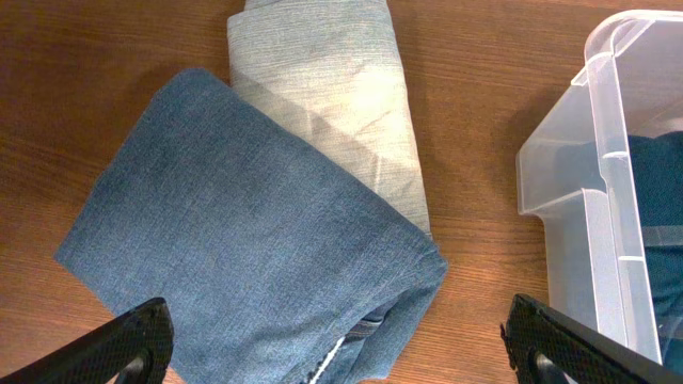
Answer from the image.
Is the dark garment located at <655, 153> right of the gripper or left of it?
Right.
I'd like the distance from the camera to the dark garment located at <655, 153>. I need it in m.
0.239 m.
